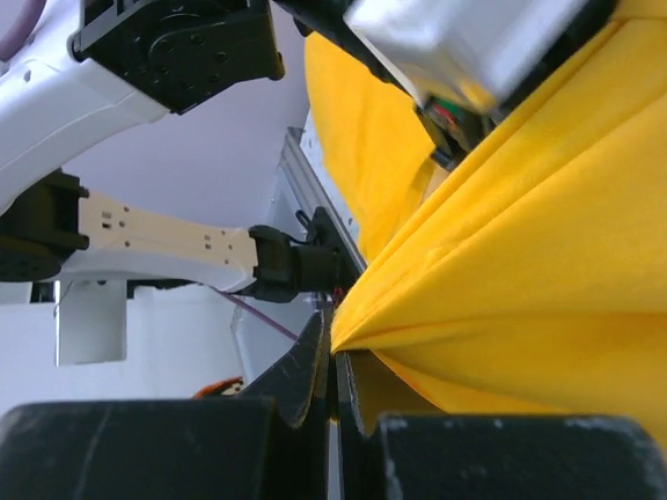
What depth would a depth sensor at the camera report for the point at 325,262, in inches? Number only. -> 23.6
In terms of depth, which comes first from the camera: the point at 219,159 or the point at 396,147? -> point at 396,147
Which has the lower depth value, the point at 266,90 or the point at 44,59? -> point at 44,59
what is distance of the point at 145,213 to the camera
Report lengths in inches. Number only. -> 16.9
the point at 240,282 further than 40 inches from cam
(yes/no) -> No
